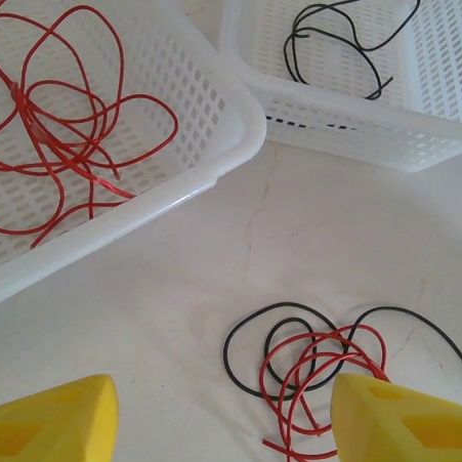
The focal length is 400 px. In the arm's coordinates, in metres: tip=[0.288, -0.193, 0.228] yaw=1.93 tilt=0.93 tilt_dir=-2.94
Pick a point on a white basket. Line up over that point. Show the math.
White basket: at (172, 66)
Spot straight below the gripper: (166, 428)
Error right in the picture ≈ -0.012 m
Error up in the picture ≈ 0.258 m
Picture right, in the arm's axes = (cos(yaw), sin(yaw)) = (cos(1.93), sin(1.93)) = (-0.352, 0.936)
Picture up, in the arm's axes = (-sin(yaw), cos(yaw)) = (-0.936, -0.352)
Move = error right × picture right + error up × picture up = -0.012 × (-0.352, 0.936) + 0.258 × (-0.936, -0.352) = (-0.237, -0.102) m
Goal = tip + move = (0.288, -0.193) + (-0.237, -0.102) = (0.051, -0.295) m
Length of the move = √((-0.237)² + (-0.102)²) = 0.258 m
Already lined up (within 0.02 m)? 0.258 ≥ 0.02, so no
